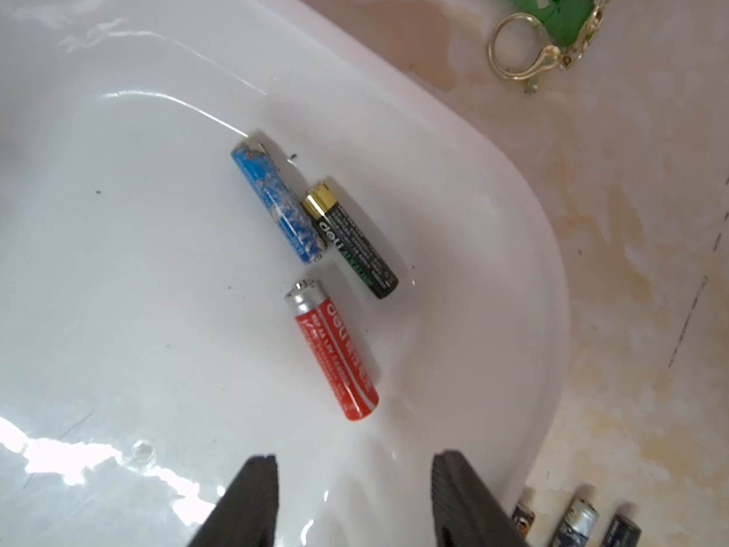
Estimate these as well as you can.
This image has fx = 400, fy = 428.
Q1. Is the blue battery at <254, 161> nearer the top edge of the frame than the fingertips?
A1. Yes.

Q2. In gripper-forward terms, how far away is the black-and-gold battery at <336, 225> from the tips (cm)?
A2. Looks like 6.1 cm.

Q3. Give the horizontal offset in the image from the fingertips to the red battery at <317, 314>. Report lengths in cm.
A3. It comes to 1.2 cm to the left.

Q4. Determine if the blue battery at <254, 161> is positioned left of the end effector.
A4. yes

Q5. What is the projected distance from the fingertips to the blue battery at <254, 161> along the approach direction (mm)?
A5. I'd say 63 mm.

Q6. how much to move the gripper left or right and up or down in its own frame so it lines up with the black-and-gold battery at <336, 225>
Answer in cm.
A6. The gripper should go 0.6 cm to the left and 3.8 cm up.

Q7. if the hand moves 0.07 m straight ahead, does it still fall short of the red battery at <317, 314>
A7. no

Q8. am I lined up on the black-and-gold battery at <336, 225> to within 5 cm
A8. yes

